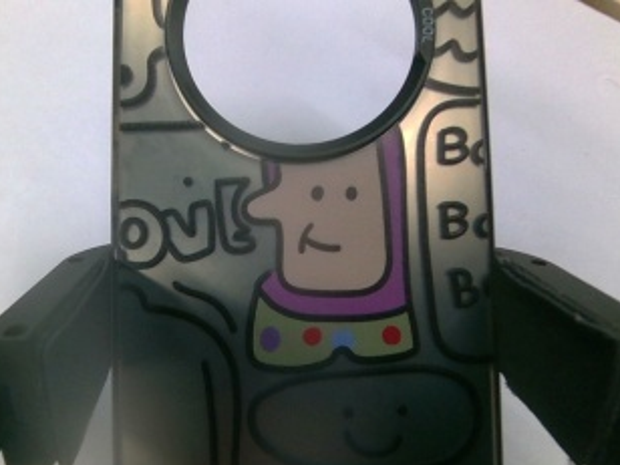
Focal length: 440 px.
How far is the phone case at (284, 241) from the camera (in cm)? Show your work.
Real span ≈ 7.1 cm
Endpoints: (113, 241), (490, 241)
Apparent span = 490 − 113 = 377 px
Depth = focal length × real span / apparent span = 440 × 7.1 / 377 = 8.3 cm
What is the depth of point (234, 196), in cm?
8.3
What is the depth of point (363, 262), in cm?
8.0
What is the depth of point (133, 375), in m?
0.083
